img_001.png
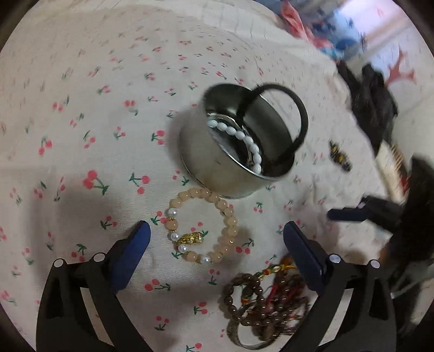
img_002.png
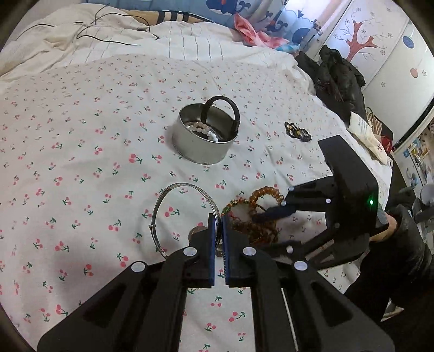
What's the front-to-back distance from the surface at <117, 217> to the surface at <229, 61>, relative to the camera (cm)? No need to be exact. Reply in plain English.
My estimate is 37 cm.

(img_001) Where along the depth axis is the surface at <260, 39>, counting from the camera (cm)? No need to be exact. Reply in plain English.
Its depth is about 38 cm.

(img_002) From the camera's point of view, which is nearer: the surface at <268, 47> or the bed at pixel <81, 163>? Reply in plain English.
The bed at pixel <81, 163> is closest.

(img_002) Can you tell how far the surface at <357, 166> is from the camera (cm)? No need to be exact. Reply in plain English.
10 cm.

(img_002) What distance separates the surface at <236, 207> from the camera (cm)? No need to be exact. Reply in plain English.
23 cm, roughly.

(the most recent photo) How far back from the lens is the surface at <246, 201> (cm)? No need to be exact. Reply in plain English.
Roughly 24 cm.

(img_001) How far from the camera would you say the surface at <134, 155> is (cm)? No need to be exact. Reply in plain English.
Approximately 11 cm.

